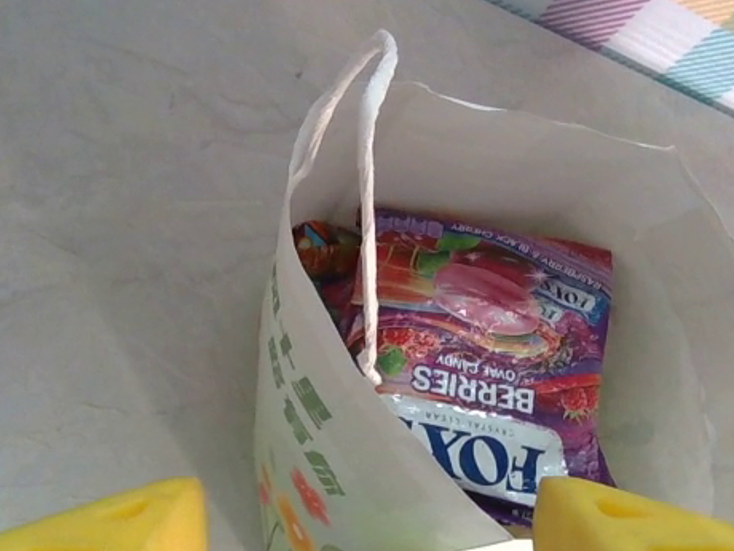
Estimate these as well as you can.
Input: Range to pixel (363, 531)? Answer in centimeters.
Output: 22.7
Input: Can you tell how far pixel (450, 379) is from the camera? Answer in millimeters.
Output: 267
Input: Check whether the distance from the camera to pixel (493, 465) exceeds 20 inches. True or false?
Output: false
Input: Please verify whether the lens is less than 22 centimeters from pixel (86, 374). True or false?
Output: false
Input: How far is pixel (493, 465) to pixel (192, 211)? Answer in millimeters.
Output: 293
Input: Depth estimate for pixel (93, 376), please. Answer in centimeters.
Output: 38.8
